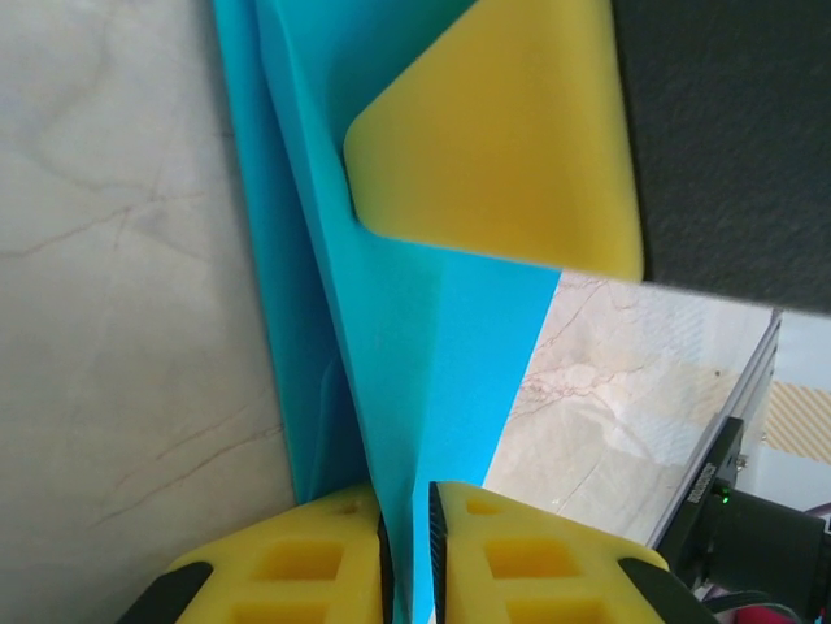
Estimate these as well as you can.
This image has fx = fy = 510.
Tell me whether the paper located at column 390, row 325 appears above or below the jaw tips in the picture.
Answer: above
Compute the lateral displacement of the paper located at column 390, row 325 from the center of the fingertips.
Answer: left 0.004m
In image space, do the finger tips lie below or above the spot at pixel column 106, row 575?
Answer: above
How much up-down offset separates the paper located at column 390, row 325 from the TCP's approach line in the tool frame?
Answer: up 0.033m
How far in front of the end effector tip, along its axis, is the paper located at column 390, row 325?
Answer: 0.009m
